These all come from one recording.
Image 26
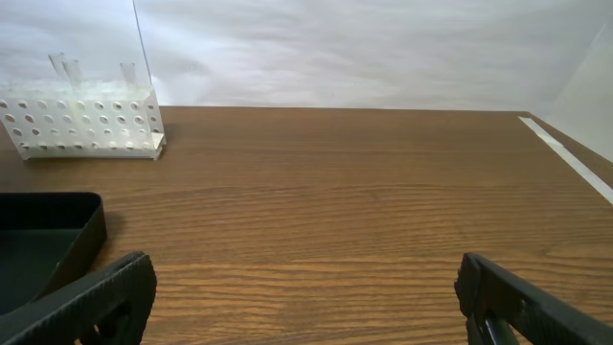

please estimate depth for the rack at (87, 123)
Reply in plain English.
The rack at (87, 123) is at a depth of 39.6 centimeters.
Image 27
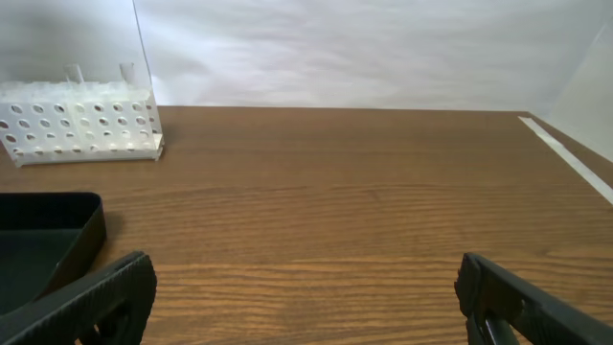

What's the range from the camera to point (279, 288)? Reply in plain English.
Relative to the camera, point (279, 288) sits at a depth of 28.1 centimeters.
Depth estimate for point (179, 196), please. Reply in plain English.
From the lens, point (179, 196) is about 37.6 centimeters away.
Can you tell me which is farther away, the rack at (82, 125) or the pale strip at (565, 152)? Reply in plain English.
Between the rack at (82, 125) and the pale strip at (565, 152), the greater distance from the camera belongs to the pale strip.
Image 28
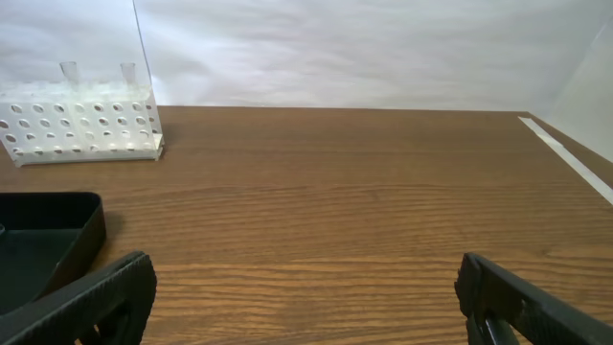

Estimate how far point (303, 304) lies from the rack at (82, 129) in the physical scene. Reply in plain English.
Straight-line distance, the rack at (82, 129) to point (303, 304): 35.6 centimeters.
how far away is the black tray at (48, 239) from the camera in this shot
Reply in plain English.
From the lens, the black tray at (48, 239) is about 30.7 centimeters away.
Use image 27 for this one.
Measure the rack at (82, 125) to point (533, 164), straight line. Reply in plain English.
The vector from the rack at (82, 125) to point (533, 164) has a length of 65.6 centimeters.
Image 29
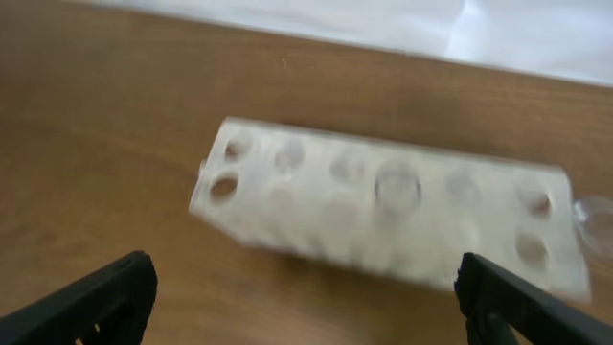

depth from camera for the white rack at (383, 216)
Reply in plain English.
In this image, the depth of the white rack at (383, 216) is roughly 15.1 centimeters.
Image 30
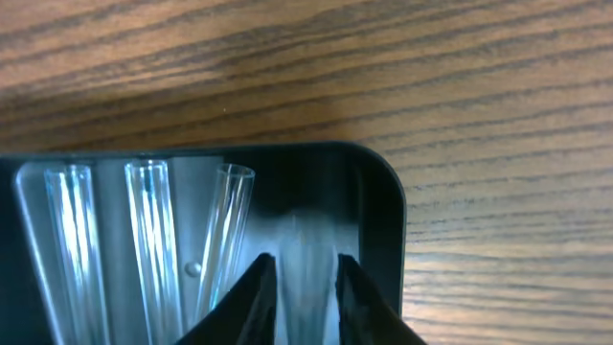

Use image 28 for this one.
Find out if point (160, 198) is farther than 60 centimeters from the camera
no
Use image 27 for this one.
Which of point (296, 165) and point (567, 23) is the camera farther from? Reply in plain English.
Comparing how far point (296, 165) and point (567, 23) are from the camera, the farther is point (567, 23).
